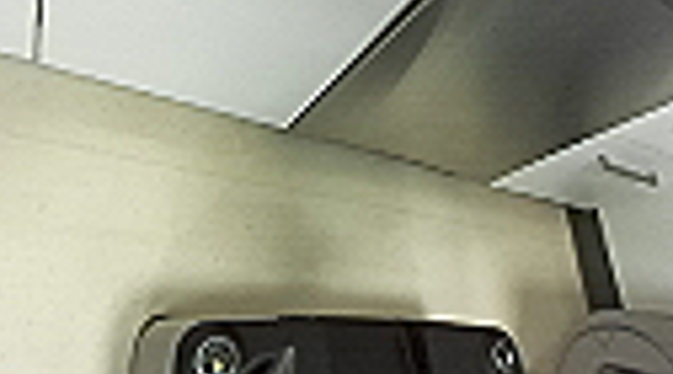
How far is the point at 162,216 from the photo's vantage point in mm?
959

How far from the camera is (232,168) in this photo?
1066 mm

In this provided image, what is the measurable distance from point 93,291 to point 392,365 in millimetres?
530

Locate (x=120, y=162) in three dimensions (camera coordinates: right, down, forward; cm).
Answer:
(-41.4, -4.7, 95.1)

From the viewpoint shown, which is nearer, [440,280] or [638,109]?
[638,109]

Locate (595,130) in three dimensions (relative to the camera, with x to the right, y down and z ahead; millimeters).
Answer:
(613, -133, 1119)

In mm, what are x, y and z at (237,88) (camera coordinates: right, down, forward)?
(-193, -195, 956)

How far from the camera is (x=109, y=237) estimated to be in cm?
90.3

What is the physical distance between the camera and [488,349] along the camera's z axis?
881 millimetres

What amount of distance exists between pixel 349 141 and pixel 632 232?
1022 mm

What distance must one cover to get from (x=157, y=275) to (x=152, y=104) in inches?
13.91

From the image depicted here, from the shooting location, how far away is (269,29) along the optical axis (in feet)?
2.61

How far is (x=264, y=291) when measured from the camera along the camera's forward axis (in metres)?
1.01

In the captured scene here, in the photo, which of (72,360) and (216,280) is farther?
(216,280)

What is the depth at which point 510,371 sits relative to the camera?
0.88 meters

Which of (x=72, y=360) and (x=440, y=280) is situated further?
(x=440, y=280)

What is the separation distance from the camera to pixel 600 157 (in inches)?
50.16

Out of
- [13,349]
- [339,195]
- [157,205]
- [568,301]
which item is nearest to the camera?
[13,349]

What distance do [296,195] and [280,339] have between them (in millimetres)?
469

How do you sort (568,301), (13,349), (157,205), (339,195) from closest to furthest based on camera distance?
(13,349)
(157,205)
(339,195)
(568,301)

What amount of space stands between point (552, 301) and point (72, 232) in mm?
1284

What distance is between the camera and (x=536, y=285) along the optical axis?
1447 millimetres

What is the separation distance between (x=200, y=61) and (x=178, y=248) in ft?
1.17
